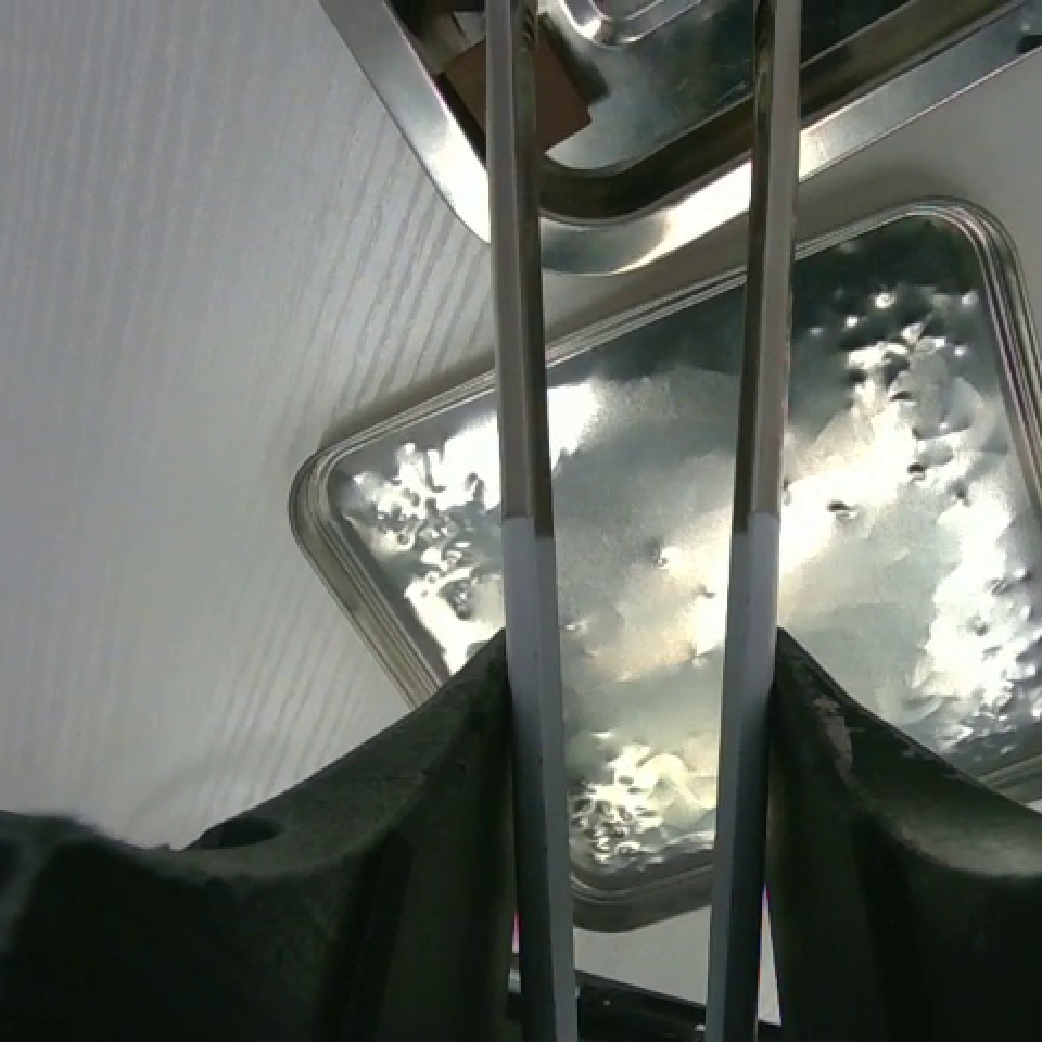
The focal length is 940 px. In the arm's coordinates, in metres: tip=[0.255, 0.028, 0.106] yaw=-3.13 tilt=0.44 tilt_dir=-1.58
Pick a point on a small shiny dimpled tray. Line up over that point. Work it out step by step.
Small shiny dimpled tray: pixel (936, 598)
Where the gripper would land: (641, 435)
Gap right in the picture ≈ 0.081 m
Gap up in the picture ≈ -0.048 m
Picture right, in the arm's axes = (cos(yaw), sin(yaw)) = (cos(-3.13), sin(-3.13)) = (-1.000, -0.012)
Picture up, in the arm's axes = (-sin(yaw), cos(yaw)) = (0.012, -1.000)
Move = gap right * picture right + gap up * picture up = 0.081 * (-1.000, -0.012) + (-0.048) * (0.012, -1.000) = (-0.082, 0.047) m
Target = tip + move = (0.255, 0.028) + (-0.082, 0.047) = (0.173, 0.075) m
Distance to move = sqrt((-0.082)^2 + 0.047^2) = 0.095 m
Already lined up (within 0.02 m)? 0.095 >= 0.02, so no
